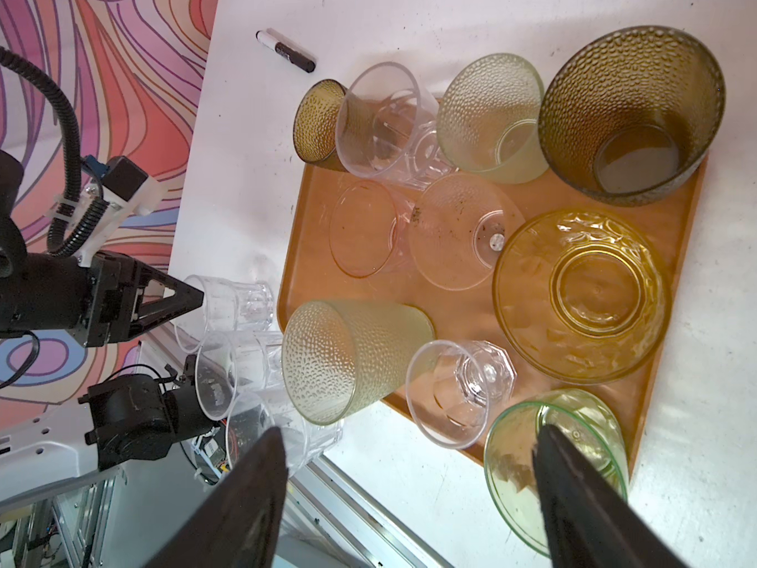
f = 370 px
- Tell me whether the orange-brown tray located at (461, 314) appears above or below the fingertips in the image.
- above
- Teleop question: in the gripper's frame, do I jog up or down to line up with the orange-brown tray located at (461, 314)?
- down
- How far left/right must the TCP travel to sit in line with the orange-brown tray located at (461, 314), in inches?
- right: 2.1 in
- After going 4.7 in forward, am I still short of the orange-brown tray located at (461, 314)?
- yes
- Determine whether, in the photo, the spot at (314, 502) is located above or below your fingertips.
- below
